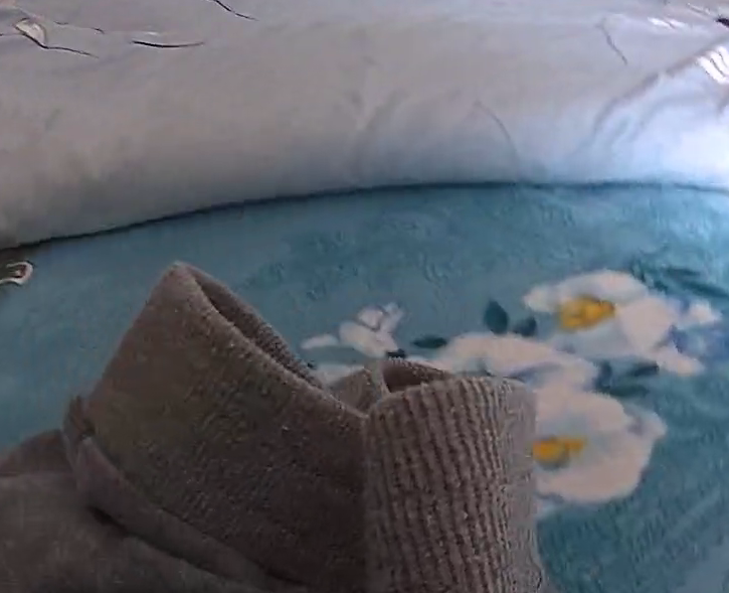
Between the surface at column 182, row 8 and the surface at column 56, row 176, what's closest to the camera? Looking at the surface at column 182, row 8 and the surface at column 56, row 176, the camera sits closer to the surface at column 56, row 176.
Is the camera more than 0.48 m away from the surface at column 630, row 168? no
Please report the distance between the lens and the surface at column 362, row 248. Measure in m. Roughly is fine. From where the picture was taken, the surface at column 362, row 248 is about 0.34 m away.
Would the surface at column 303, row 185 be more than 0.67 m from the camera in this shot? no
